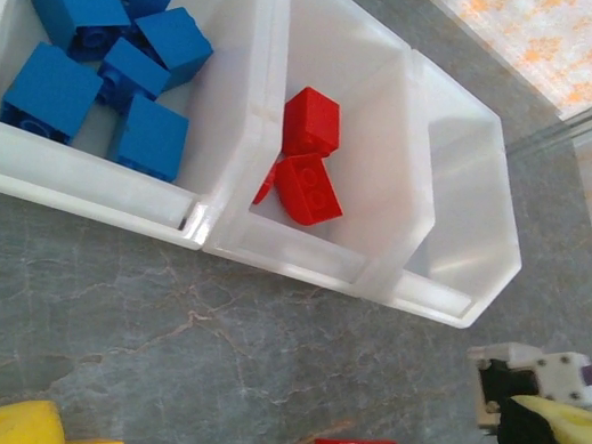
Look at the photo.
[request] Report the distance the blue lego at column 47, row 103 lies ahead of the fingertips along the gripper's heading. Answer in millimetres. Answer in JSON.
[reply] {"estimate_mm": 141}
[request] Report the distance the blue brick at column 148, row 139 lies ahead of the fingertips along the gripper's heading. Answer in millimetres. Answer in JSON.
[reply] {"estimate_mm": 160}
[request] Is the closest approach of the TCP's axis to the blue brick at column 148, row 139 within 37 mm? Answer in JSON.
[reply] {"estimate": false}
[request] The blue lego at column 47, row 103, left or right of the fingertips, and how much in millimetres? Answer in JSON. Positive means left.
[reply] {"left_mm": 105}
